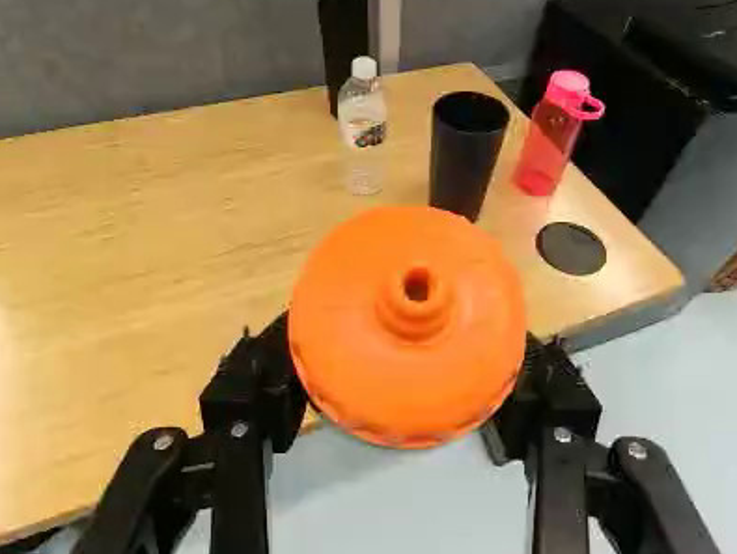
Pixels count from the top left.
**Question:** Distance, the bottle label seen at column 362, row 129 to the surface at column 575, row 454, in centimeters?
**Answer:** ~47.7 centimeters

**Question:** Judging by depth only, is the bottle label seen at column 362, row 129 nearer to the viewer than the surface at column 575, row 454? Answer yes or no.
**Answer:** no

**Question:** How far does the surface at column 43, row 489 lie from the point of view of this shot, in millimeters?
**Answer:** ~426 millimeters

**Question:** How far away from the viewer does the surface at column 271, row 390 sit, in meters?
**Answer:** ~0.142 meters

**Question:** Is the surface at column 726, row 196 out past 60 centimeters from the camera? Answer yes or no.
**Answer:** yes

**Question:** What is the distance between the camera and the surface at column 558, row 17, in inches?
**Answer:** ~32.0 inches

